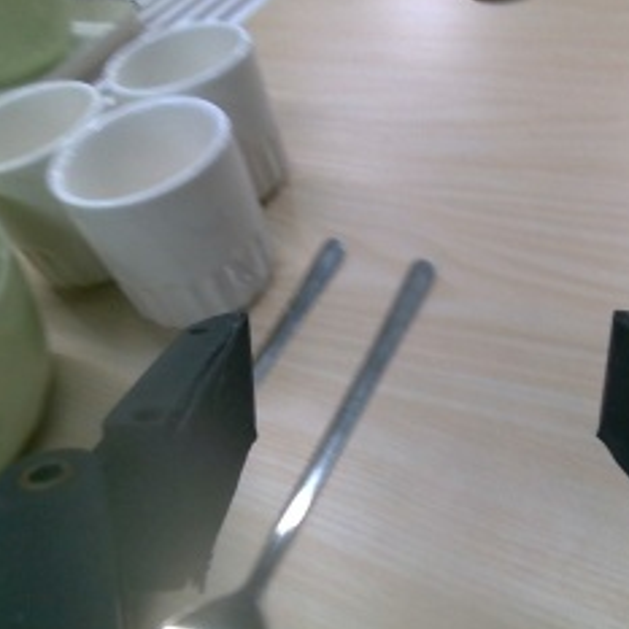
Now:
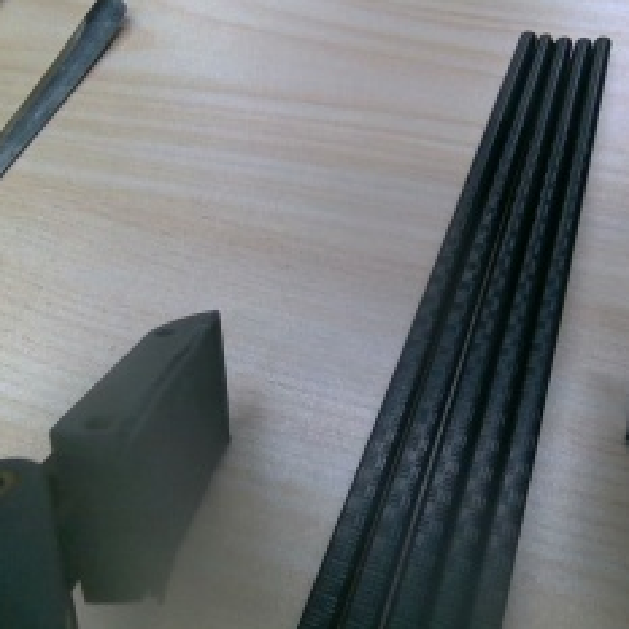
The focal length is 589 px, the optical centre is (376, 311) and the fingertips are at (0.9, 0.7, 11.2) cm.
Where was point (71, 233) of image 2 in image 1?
[424, 442]
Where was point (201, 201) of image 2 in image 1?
[510, 423]
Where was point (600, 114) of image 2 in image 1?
out of view
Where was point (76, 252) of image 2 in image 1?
[431, 457]
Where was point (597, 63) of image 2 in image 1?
out of view
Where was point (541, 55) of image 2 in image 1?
out of view
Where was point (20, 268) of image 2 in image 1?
[395, 467]
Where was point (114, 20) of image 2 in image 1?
[426, 276]
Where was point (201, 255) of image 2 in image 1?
[517, 465]
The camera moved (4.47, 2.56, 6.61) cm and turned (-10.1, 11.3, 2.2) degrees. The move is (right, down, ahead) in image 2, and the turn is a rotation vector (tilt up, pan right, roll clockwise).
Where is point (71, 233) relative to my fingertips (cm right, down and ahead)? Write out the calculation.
Same point in image 1: (424, 442)
Lens distortion: small
With the camera's turn undone = (424, 442) rotated by (10.1, -11.3, -2.2) degrees = (310, 336)
Parallax in x = 310 − 71 = 239 px
Pixels from centre = 310 − 376 = -66 px
Depth = (focal length × move right − pixels from centre × move ahead) / parallax = (589 × 4.47 − (-66) × 6.61) / 239 = (2632.83 − (-436.26)) / 239 = 3069.09 / 239 = 12.8 cm
Right of the camera = (x − centre x) × depth / focal length = (71 − 376) × 12.8 / 589 = -6.6 cm
Down from the camera = (y − centre y) × depth / focal length = (233 − 311) × 12.8 / 589 = -1.7 cm
Offset = (right, down, depth) − fingertips = (-6.6, -1.7, 12.8) − (0.9, 0.7, 11.2) = (-7.5, -2.4, 1.6) cm
Between the fingers? no
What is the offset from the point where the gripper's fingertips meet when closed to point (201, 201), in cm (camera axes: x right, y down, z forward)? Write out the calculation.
Same point in image 1: (510, 423)
Lens distortion: small
With the camera's turn undone = (510, 423) rotated by (10.1, -11.3, -2.2) degrees = (392, 313)
Parallax in x = 392 − 201 = 191 px
Pixels from centre = 392 − 376 = 16 px
Depth = (focal length × move right − pixels from centre × move ahead) / parallax = (589 × 4.47 − 16 × 6.61) / 191 = (2632.83 − 105.76) / 191 = 2527.07 / 191 = 13.2 cm
Right of the camera = (x − centre x) × depth / focal length = (201 − 376) × 13.2 / 589 = -3.9 cm
Down from the camera = (y − centre y) × depth / focal length = (201 − 311) × 13.2 / 589 = -2.5 cm
Offset = (right, down, depth) − fingertips = (-3.9, -2.5, 13.2) − (0.9, 0.7, 11.2) = (-4.8, -3.2, 2.0) cm
Between the fingers? no
